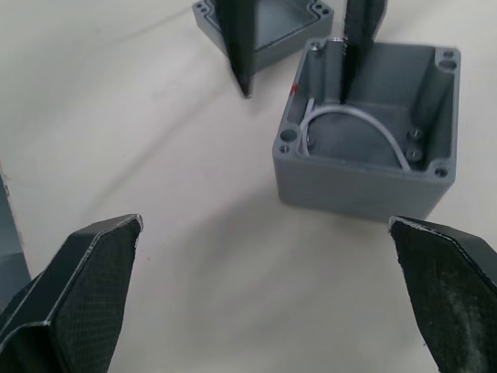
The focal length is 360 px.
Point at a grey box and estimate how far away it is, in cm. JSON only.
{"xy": [350, 174], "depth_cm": 13.8}
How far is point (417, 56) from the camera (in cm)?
16.0
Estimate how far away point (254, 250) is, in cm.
16.7
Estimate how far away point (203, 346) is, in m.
0.150
